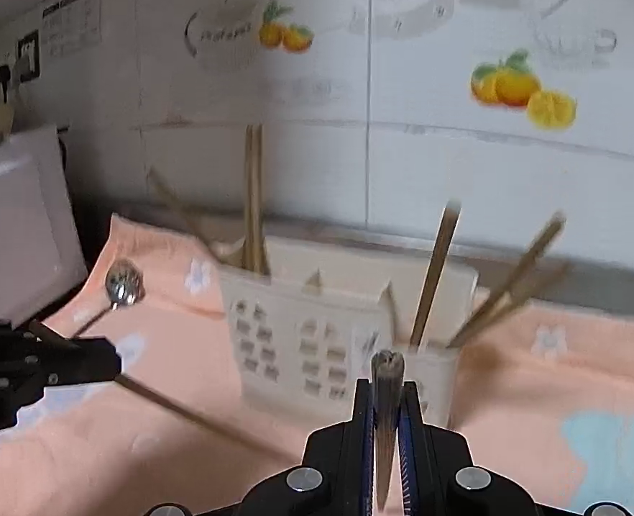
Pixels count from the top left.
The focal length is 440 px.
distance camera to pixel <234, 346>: 37.2 cm.
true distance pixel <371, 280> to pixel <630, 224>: 25.8 cm.
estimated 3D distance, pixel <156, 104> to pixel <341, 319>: 41.2 cm.
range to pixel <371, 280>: 34.9 cm.
